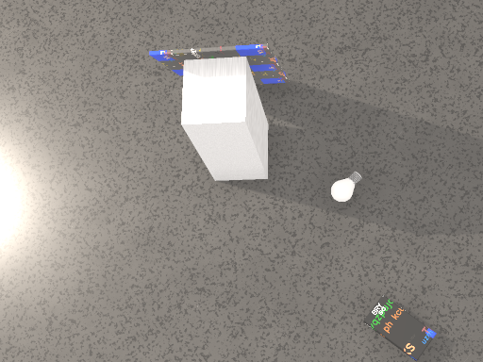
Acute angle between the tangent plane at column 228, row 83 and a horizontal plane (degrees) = 0 degrees
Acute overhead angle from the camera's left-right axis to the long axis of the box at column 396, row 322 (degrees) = 39 degrees
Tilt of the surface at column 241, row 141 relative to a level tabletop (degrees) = 90 degrees
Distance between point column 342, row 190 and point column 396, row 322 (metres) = 0.18 m
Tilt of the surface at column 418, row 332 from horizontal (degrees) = 0 degrees
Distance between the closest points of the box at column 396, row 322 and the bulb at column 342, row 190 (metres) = 0.13 m
